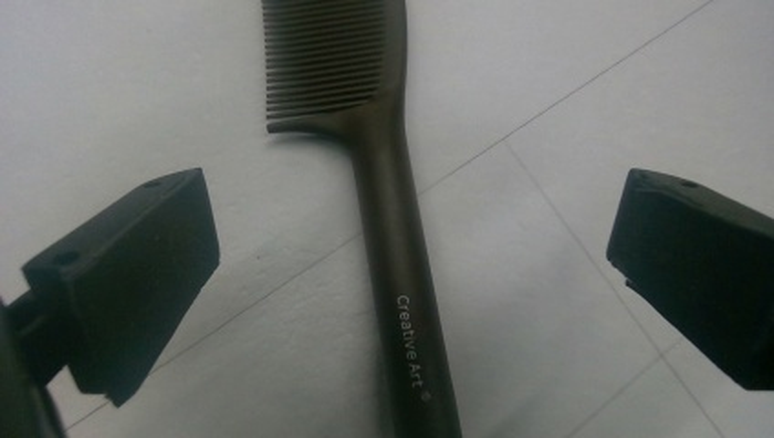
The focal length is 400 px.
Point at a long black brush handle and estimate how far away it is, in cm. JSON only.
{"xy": [426, 417], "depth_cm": 10.8}
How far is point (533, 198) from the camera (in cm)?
14.0
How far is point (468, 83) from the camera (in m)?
0.14
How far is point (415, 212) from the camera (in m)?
0.12
